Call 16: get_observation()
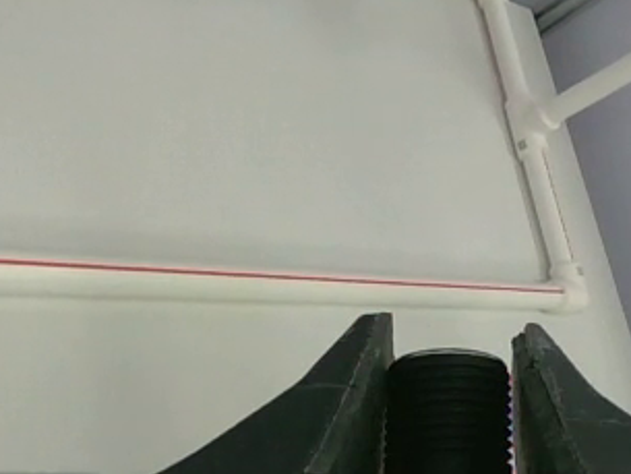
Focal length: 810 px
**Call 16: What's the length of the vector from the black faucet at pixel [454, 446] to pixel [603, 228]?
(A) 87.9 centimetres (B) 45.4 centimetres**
A

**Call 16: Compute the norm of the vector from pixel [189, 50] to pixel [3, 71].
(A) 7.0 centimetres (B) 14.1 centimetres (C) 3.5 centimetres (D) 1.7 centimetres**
B

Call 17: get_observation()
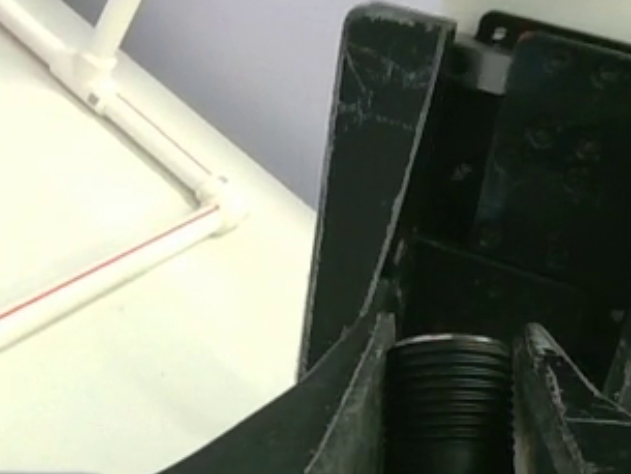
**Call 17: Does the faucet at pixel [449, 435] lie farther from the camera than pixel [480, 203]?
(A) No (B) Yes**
A

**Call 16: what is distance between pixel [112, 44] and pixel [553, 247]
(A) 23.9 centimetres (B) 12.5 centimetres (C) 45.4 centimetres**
C

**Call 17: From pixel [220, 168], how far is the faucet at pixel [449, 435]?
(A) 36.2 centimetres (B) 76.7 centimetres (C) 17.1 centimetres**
B

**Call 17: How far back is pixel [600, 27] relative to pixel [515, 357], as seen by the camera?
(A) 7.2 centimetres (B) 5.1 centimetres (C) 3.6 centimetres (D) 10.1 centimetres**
C

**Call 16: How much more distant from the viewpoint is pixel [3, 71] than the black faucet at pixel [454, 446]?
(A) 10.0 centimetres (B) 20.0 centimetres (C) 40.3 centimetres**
C

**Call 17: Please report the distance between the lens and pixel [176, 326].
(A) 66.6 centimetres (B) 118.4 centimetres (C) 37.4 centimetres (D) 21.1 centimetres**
A

